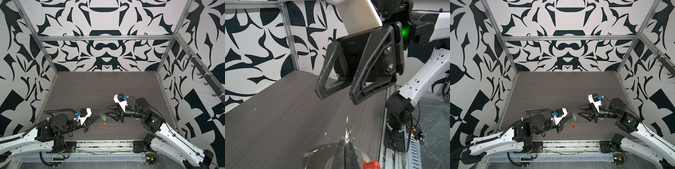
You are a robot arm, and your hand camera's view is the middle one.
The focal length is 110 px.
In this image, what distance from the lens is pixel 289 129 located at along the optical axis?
48.1cm

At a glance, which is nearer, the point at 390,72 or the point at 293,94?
the point at 390,72

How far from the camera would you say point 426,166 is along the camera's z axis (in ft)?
1.097

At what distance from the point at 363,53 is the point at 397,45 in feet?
0.161

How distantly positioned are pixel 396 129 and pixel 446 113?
0.289 metres

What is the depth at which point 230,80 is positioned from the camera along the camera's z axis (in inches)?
23.84

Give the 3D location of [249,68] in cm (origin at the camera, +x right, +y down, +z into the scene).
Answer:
(-49.5, -8.6, 67.2)

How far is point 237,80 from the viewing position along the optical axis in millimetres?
627

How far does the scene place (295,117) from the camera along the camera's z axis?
1.741 ft

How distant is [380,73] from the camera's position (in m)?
0.141

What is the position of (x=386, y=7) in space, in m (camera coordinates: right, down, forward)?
(0.080, -0.116, 0.178)

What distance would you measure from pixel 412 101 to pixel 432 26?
22.3cm

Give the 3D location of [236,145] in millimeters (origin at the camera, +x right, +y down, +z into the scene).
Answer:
(-368, 210, 435)

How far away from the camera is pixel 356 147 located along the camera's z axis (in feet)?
1.323

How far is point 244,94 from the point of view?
0.666m

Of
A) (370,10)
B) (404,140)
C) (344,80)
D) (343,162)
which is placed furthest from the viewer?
(404,140)

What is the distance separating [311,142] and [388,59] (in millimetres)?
410

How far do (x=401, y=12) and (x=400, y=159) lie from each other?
399 millimetres

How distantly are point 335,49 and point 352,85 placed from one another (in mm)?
71

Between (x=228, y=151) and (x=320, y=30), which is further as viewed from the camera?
(x=320, y=30)

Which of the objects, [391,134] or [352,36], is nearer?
[352,36]

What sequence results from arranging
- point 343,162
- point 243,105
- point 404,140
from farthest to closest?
point 243,105
point 404,140
point 343,162

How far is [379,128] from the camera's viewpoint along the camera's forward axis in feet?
1.506
